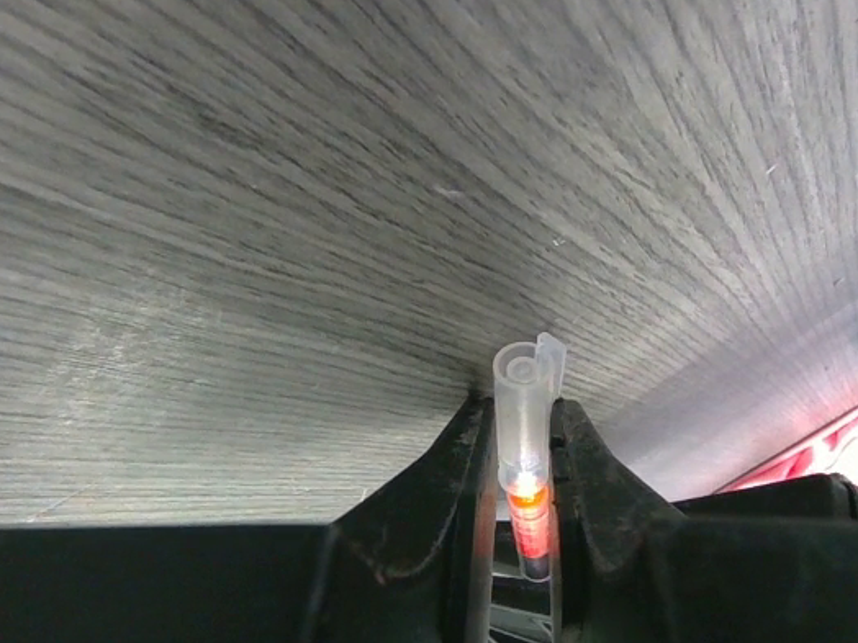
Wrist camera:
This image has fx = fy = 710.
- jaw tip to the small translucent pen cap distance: 17 mm.
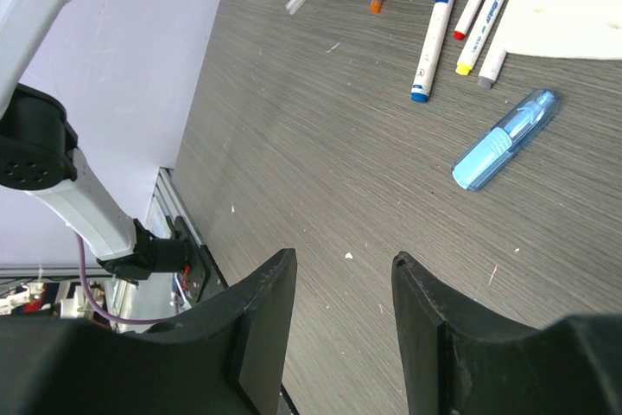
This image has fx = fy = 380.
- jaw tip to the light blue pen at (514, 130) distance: 171 mm.
